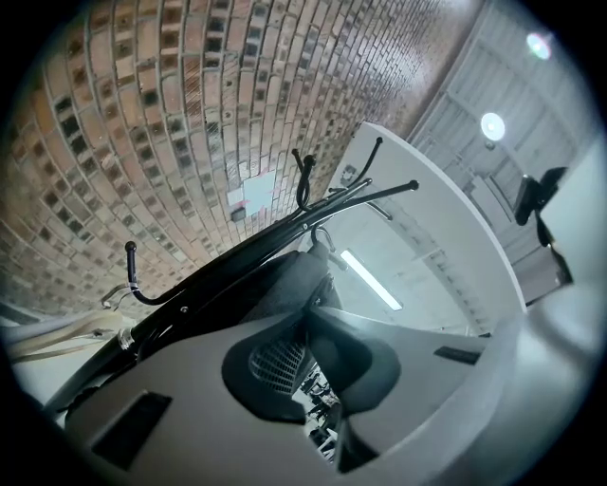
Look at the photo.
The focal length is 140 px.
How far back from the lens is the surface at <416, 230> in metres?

Approximately 1.43 m.

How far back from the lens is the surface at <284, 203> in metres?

Approximately 1.14 m.

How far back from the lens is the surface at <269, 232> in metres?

Approximately 0.25 m.

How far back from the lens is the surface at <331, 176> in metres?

Approximately 1.38 m.

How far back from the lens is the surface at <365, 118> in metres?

Approximately 0.94 m.

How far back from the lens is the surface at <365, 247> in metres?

Approximately 2.12 m.

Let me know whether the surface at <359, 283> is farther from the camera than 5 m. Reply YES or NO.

NO.

